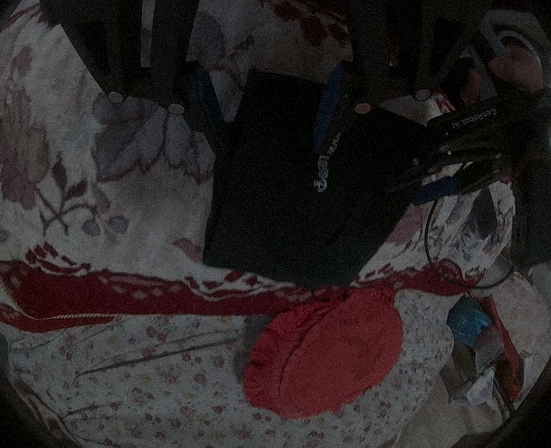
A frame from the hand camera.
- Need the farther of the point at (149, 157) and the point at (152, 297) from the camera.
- It would be the point at (152, 297).
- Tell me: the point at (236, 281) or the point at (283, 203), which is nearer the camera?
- The point at (283, 203), I think.
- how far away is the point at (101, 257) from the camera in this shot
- It's about 189 millimeters away.
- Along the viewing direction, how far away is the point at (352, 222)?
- Close to 182 millimeters.
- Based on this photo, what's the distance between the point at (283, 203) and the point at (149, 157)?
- About 114 millimeters apart.
